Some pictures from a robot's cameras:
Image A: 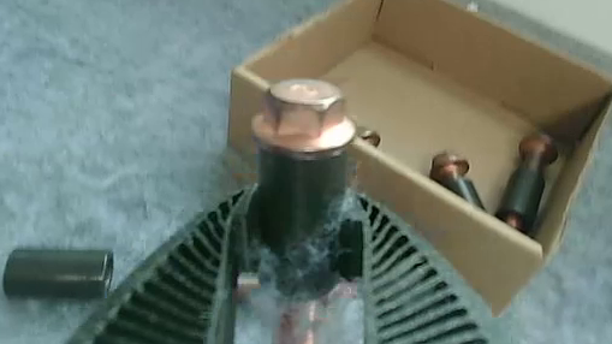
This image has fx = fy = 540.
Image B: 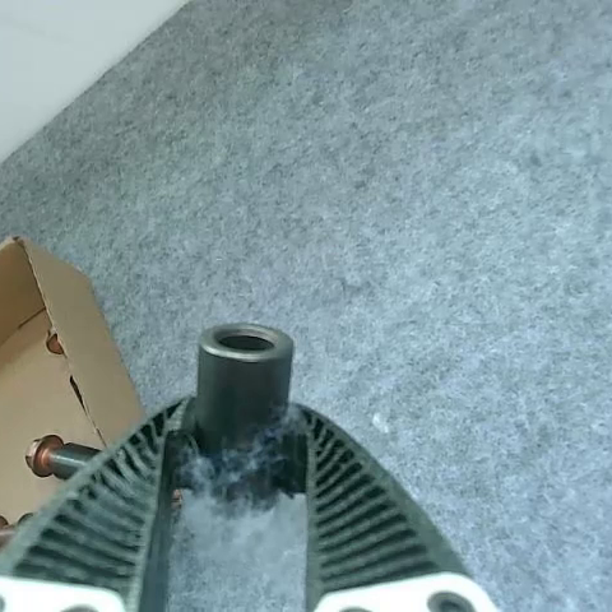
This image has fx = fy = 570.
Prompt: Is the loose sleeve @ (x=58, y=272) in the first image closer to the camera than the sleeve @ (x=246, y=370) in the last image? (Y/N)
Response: N

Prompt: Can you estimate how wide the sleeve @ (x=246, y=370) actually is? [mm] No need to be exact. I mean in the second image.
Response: 18 millimetres

